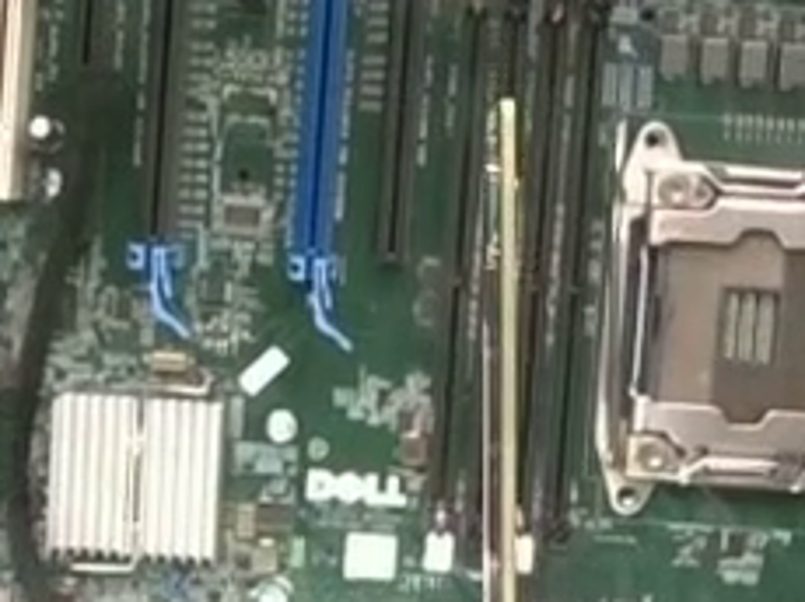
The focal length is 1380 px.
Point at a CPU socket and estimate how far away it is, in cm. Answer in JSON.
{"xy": [750, 309], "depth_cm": 36.4}
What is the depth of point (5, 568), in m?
0.369
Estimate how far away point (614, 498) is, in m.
0.367
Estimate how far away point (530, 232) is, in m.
0.364
